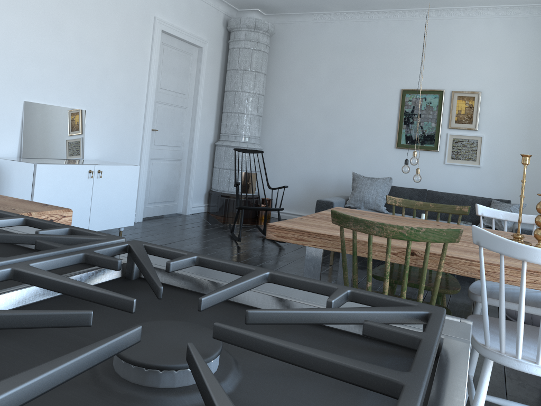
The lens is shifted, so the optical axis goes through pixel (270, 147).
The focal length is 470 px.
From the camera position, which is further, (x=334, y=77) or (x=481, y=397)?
(x=334, y=77)

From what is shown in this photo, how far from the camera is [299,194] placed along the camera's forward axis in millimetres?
6951

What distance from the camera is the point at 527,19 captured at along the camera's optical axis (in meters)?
5.79

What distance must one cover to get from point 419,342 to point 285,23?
7166 millimetres

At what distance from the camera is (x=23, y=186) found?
371cm

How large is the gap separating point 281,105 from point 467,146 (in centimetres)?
271

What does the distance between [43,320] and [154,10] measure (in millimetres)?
5694

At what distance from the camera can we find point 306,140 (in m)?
6.95

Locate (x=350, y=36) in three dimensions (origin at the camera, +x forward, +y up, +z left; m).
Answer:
(6.74, 1.60, -1.15)

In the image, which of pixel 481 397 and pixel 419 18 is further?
pixel 419 18

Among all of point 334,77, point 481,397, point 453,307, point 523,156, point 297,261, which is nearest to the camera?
point 481,397

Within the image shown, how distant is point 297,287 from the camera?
422mm

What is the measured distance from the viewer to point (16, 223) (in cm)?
57

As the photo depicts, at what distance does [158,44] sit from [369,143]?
3.13 m

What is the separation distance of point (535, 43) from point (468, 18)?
0.85 metres

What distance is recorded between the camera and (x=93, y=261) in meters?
0.43

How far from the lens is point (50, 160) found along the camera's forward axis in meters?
6.57

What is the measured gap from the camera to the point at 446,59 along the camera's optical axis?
6171mm

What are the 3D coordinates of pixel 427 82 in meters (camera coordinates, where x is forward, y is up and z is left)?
(6.26, 0.87, -2.11)

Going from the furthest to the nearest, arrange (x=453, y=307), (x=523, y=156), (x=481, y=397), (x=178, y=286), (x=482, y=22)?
(x=482, y=22) → (x=453, y=307) → (x=523, y=156) → (x=481, y=397) → (x=178, y=286)

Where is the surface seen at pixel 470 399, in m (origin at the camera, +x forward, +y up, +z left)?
(1.67, -0.91, -0.72)

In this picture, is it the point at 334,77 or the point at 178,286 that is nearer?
the point at 178,286

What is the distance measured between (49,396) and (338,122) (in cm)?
660
